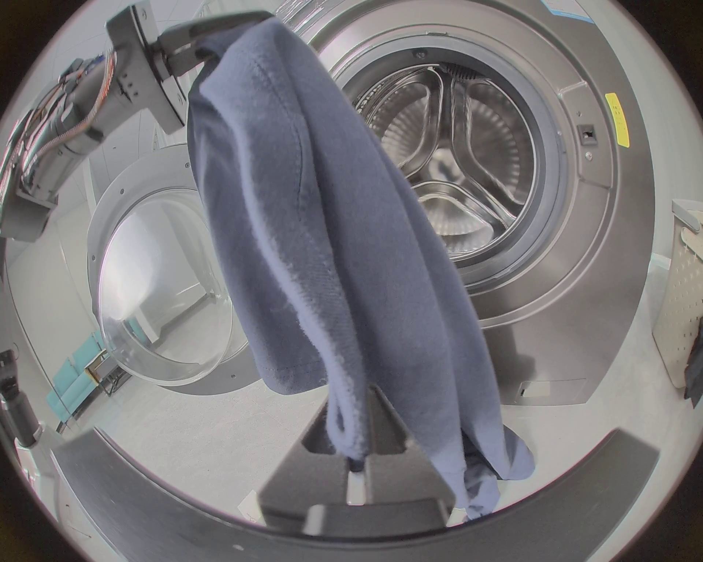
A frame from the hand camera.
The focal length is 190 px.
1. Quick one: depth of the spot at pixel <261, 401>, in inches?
21.8 in.
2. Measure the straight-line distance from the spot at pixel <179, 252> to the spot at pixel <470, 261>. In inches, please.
17.4 in.
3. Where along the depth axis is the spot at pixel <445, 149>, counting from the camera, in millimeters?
361 mm.
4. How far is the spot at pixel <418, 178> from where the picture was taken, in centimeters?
44.1 cm.
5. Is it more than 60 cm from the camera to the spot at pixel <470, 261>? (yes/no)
No.
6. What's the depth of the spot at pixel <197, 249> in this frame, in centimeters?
24.2 cm.
